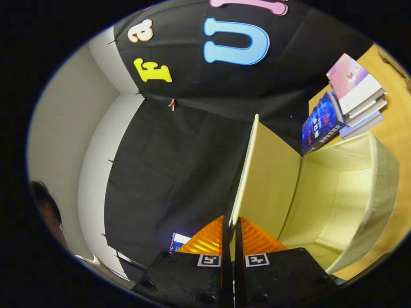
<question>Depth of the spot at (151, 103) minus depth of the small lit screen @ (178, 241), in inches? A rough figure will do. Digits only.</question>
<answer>20</answer>
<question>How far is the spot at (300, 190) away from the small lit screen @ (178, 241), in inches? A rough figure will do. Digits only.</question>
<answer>34</answer>
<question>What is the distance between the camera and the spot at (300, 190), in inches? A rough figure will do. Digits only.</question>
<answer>10</answer>
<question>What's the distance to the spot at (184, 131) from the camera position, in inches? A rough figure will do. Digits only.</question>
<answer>44</answer>
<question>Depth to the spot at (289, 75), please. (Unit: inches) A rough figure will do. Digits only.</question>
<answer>21</answer>
